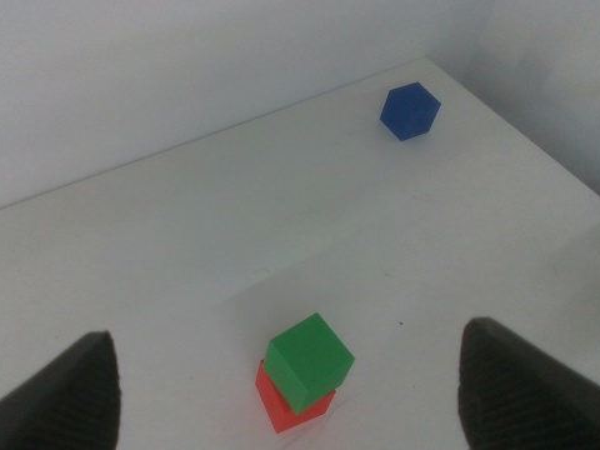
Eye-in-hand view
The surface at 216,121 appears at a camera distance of 0.731 m.
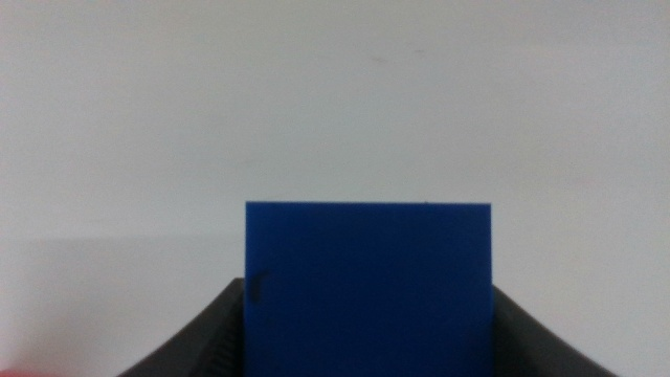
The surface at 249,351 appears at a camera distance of 0.097 m.
